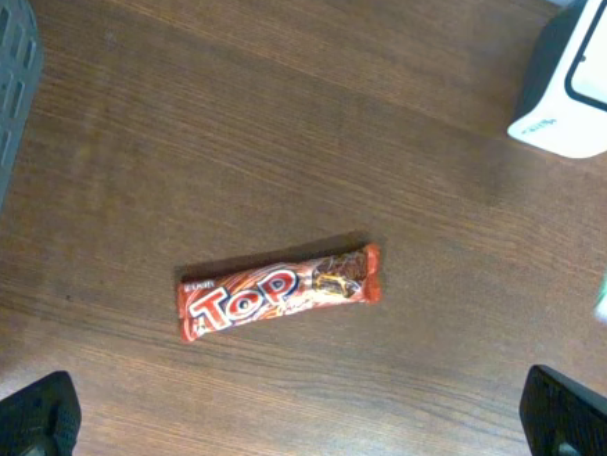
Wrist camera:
Tell the distance of the fingers tips to the red snack packet seen at (264, 294). -> 28.9 centimeters
